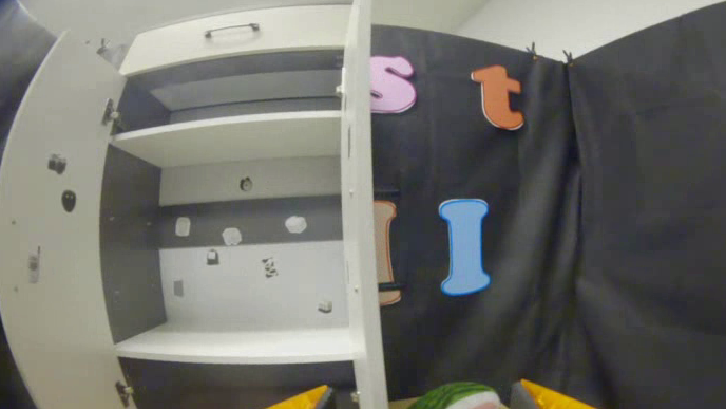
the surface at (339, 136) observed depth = 667mm
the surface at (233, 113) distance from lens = 819mm
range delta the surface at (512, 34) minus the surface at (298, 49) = 1043mm
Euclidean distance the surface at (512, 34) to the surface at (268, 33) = 1655mm
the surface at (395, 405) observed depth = 826mm
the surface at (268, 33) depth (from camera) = 579mm
